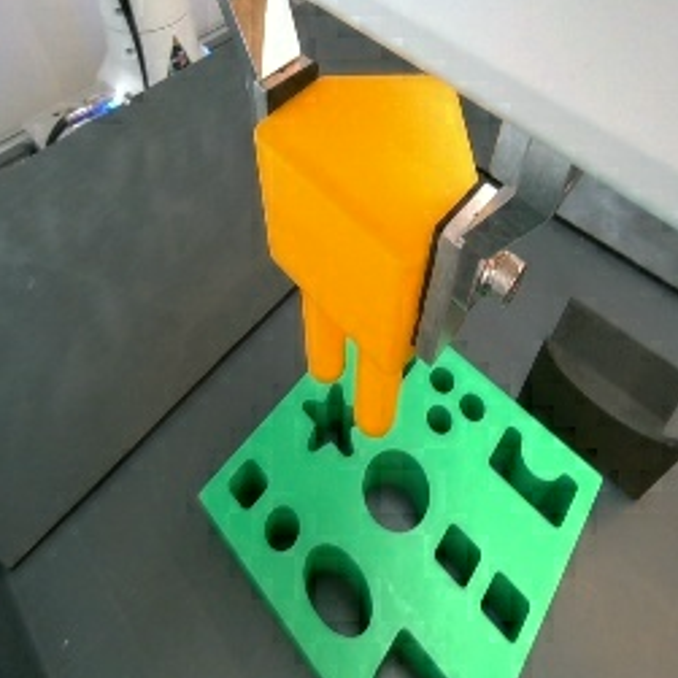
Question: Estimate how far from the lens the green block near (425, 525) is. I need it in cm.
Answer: Around 32.0 cm

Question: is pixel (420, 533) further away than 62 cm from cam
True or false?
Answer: False

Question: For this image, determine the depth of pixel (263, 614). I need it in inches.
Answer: Around 13.2 in

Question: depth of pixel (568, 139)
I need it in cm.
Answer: Around 6.6 cm

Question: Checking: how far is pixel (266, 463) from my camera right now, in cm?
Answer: Around 34.2 cm

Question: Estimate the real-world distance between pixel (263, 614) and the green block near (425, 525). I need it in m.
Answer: Around 0.140 m

